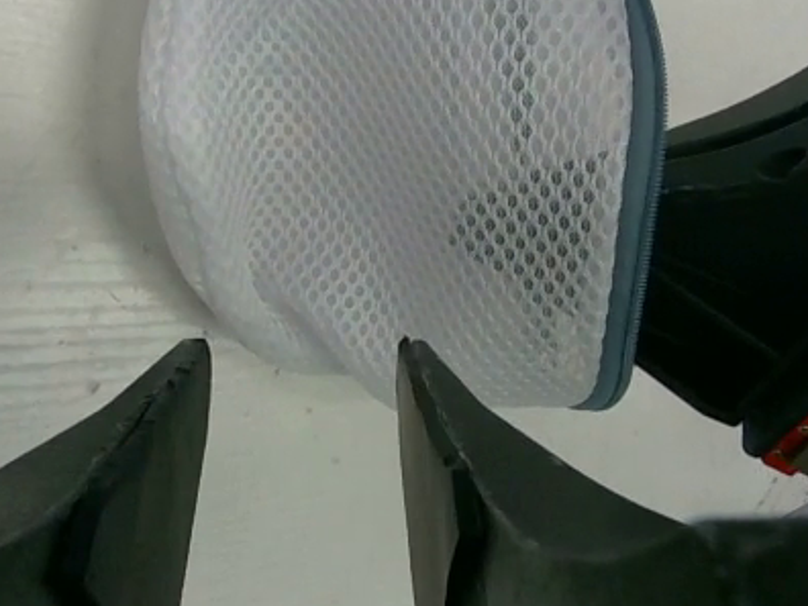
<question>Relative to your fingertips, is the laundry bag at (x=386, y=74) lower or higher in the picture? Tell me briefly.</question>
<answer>In the picture, the laundry bag at (x=386, y=74) appears higher than the fingertips.</answer>
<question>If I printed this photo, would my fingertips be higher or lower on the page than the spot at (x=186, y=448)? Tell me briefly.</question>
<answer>In the photo, the fingertips appear higher than the spot at (x=186, y=448).</answer>
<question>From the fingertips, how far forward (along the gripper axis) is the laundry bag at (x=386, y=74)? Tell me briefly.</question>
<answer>That'd be 7.1cm.</answer>
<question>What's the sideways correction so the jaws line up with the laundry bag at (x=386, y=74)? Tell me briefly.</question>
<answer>For the laundry bag at (x=386, y=74): 1.5cm to the right.</answer>
